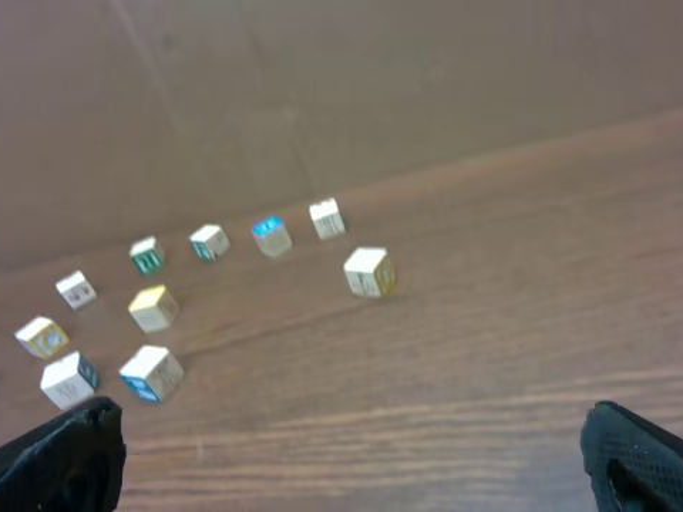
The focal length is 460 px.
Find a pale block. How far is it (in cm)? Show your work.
Position in the image: (150, 371)
Endpoints: (134, 392), (171, 355)
Apparent size = √((171 - 134)² + (392 - 355)²) = 52 px
Actual size ≈ 4.3 cm
Distance = focal length × actual size / apparent size = 460 × 4.3 / 52 = 38.0 cm
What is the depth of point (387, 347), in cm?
34.2
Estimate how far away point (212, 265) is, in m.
0.548
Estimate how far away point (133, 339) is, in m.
0.461
